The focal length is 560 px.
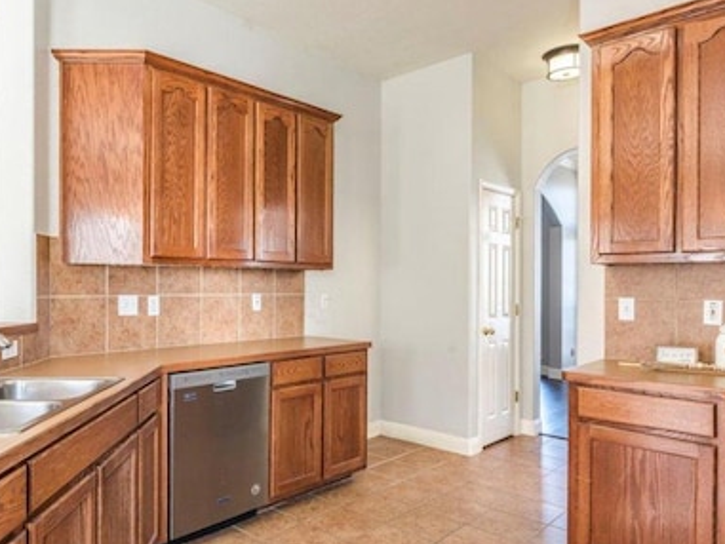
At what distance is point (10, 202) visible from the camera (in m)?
2.52

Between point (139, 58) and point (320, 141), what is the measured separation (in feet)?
4.62

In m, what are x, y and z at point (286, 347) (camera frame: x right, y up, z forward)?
(-0.48, -0.46, 3.36)

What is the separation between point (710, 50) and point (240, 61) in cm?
260

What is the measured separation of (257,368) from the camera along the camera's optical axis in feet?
9.72

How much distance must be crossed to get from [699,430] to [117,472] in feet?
7.11

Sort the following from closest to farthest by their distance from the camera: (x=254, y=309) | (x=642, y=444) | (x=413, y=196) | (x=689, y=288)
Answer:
(x=642, y=444), (x=689, y=288), (x=254, y=309), (x=413, y=196)

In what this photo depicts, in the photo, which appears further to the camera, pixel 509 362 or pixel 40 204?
pixel 509 362

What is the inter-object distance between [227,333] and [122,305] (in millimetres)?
784

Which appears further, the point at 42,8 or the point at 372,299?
the point at 372,299

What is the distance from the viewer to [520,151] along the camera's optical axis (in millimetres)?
5127

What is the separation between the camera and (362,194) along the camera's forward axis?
4.71m

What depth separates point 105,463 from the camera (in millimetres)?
1783

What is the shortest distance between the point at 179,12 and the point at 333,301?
2291 mm

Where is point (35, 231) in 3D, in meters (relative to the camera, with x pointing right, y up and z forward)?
(-1.59, 0.20, 2.53)

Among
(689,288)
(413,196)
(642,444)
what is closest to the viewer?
(642,444)

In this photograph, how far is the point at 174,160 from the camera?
2912 mm

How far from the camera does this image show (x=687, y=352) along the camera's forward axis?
2728mm

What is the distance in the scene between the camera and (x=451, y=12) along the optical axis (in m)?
3.81

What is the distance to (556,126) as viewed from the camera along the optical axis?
4998 millimetres

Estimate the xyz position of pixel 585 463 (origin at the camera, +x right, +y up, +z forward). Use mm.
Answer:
(933, -822, 2480)

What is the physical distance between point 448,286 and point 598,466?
7.14 ft

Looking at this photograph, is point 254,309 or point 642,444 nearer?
point 642,444
